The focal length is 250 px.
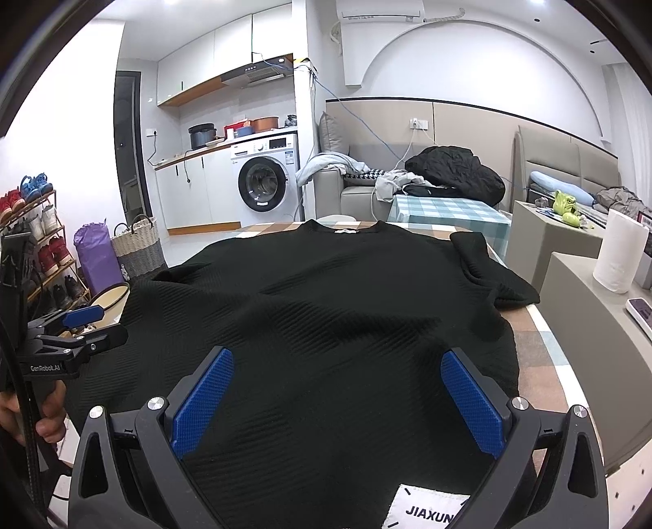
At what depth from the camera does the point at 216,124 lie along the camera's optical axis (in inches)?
90.20

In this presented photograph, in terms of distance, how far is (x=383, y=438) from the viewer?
0.533 ft

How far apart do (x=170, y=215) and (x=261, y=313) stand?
2.96 metres

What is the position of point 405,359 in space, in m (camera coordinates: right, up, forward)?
(0.069, -0.076, 0.229)

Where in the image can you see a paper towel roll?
(619,252)

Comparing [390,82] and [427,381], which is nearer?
[427,381]

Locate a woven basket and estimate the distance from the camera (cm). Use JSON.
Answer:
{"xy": [136, 248], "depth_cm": 115.2}

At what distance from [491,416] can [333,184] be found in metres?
1.82

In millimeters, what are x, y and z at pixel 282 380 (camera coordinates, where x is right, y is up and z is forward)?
(-49, -91, 214)

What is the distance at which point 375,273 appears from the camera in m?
0.39

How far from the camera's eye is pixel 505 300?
28.9 cm

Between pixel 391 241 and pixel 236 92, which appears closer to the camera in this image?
pixel 391 241

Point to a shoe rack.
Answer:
(36,244)

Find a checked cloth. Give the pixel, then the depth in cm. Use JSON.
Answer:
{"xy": [534, 337], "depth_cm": 23.9}

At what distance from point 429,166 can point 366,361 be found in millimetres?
1776

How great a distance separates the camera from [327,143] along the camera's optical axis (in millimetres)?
1887

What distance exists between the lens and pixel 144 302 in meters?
0.30

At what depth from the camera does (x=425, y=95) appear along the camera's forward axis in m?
1.90

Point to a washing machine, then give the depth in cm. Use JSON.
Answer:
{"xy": [264, 179], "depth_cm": 200.9}

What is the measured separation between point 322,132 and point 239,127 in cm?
92.4

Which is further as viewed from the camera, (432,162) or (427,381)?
(432,162)

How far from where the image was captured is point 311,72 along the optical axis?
5.112 ft

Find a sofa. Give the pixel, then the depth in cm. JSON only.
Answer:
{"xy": [363, 191], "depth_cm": 175.1}
